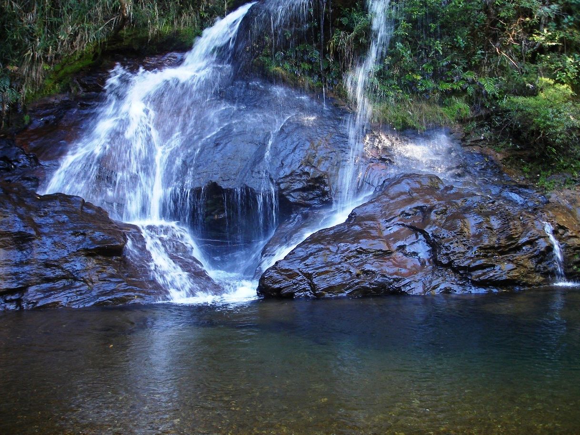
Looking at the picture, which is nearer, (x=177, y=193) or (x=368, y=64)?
(x=177, y=193)

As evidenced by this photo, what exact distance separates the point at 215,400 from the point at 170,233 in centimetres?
644

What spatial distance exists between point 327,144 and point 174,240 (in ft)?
14.1

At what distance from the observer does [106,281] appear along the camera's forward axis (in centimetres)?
732

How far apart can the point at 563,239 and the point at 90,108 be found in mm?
11320

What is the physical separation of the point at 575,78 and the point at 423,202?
7.30 m

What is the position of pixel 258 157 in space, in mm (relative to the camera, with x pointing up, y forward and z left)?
(1386, 10508, 729)

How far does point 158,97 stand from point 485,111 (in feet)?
28.7

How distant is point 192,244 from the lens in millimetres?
9695

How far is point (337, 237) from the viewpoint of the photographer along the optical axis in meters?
8.18

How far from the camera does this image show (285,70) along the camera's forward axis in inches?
513

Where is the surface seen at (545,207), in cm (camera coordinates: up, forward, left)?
(21, 951, -533)

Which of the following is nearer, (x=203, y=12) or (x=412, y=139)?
(x=412, y=139)

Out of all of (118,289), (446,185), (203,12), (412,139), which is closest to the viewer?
(118,289)

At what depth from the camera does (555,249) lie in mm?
8469

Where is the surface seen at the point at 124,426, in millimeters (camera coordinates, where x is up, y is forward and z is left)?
(-1330, 2902, 1055)

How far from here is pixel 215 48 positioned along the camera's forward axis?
13.6 metres

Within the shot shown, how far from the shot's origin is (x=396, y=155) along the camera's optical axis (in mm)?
11281

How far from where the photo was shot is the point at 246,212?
1009 centimetres

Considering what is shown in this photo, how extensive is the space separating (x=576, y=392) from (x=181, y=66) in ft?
41.6

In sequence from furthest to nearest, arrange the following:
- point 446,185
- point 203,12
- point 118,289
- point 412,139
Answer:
point 203,12
point 412,139
point 446,185
point 118,289

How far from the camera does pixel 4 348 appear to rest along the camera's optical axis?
458 centimetres

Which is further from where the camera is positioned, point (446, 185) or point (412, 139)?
point (412, 139)
